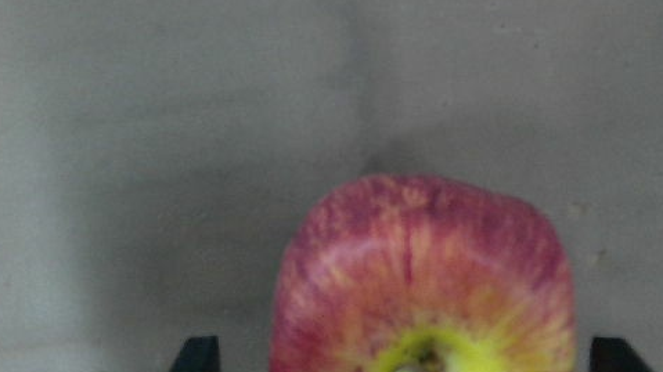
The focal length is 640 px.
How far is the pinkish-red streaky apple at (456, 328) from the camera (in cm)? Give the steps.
True size ≈ 5.4 cm
Opposite edges: (273, 328), (573, 328)
Size in the image = 573 - 273 = 300 px
Depth = focal length × true size / size in the image = 640 × 5.4 / 300 = 11.5 cm
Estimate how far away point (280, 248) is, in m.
0.176
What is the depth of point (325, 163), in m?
0.172
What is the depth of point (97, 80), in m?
0.173
